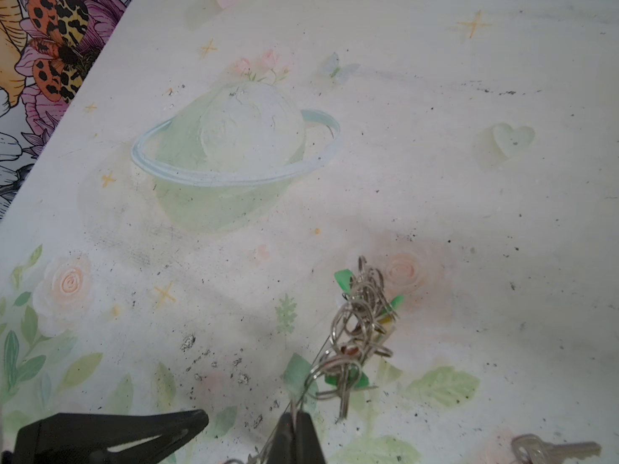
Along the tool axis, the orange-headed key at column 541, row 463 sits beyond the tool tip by 2 inches.
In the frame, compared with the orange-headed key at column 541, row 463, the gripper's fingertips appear higher.
